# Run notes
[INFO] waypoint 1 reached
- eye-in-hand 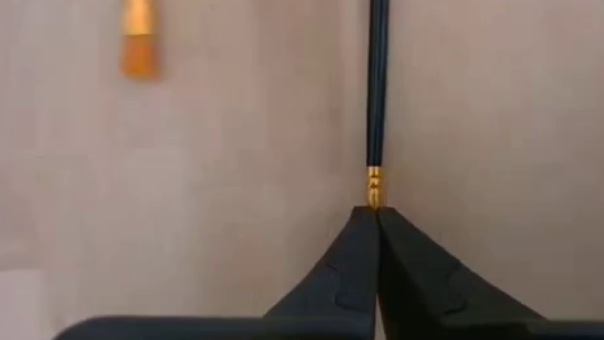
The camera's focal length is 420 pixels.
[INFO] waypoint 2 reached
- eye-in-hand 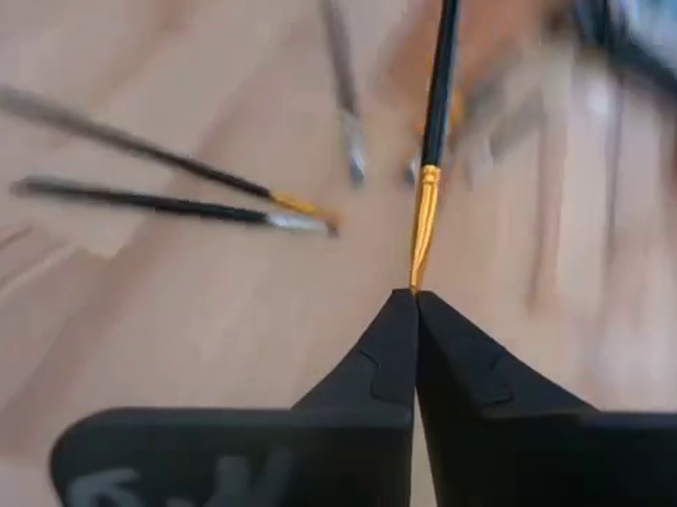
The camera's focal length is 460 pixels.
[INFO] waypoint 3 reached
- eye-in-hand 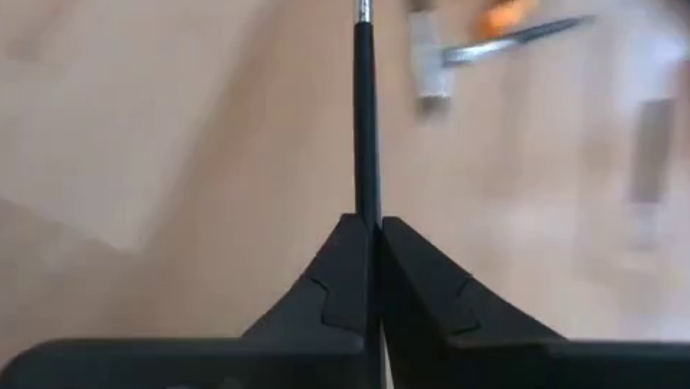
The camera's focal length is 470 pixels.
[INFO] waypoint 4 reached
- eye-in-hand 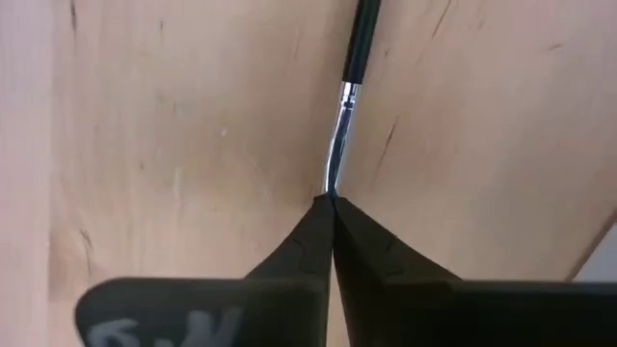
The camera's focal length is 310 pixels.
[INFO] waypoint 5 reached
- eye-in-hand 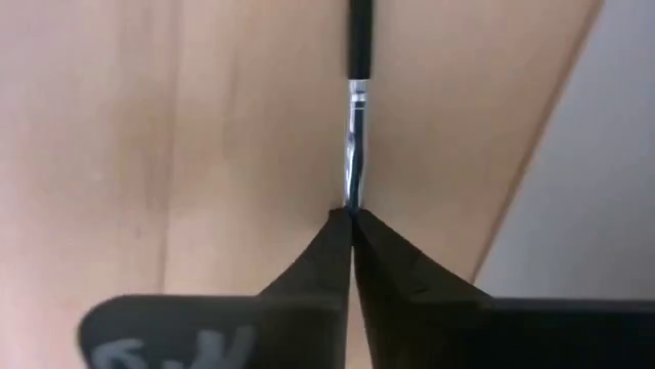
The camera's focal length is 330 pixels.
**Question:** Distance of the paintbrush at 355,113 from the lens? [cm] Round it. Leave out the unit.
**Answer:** 9

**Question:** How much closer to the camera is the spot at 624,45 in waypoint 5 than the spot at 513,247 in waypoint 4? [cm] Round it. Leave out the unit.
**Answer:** 3

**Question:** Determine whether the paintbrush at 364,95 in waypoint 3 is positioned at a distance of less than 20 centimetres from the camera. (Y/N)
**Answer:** Y

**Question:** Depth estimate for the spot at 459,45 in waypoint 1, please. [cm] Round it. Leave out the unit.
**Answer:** 9

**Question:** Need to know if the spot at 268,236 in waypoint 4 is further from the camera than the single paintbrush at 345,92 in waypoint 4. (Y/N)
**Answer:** Y

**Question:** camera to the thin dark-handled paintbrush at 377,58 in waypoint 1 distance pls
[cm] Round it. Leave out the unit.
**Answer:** 10

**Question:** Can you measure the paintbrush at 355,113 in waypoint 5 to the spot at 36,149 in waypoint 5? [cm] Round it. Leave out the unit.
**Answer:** 9

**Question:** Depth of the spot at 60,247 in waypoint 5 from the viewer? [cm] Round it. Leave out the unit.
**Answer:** 10

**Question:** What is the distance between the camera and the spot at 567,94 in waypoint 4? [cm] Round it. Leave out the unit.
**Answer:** 10

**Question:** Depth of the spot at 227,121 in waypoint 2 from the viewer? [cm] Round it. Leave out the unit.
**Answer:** 25

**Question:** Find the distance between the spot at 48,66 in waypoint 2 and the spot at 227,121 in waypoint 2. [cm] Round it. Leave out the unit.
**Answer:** 8

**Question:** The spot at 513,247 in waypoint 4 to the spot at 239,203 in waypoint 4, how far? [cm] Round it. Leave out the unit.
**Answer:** 11

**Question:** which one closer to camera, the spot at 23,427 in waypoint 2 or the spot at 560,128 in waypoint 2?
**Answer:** spot at 23,427 in waypoint 2

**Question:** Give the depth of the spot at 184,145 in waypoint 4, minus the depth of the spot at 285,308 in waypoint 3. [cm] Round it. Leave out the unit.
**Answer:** 4

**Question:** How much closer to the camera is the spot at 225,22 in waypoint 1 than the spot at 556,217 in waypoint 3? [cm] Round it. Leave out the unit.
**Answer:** 13

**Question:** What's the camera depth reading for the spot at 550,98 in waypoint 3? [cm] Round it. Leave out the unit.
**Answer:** 26

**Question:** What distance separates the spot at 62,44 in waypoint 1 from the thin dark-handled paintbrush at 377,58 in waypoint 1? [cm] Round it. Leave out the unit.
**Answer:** 8

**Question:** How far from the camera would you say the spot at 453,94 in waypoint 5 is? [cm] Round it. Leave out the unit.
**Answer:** 10

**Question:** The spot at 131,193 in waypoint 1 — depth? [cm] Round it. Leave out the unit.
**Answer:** 11

